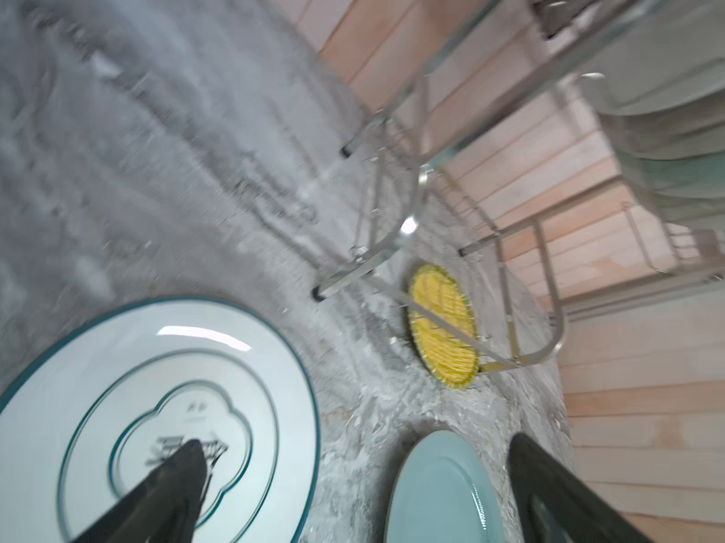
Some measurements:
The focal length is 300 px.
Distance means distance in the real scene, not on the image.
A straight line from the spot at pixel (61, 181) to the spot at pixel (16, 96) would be 6cm long.
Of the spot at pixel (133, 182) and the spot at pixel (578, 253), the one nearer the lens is the spot at pixel (133, 182).
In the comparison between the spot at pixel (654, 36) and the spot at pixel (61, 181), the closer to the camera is the spot at pixel (654, 36).
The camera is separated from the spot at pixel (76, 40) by 25cm.
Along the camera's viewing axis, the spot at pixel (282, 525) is 22cm out.
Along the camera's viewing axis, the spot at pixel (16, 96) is 21cm out.
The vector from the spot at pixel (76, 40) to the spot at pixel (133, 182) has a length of 13cm.
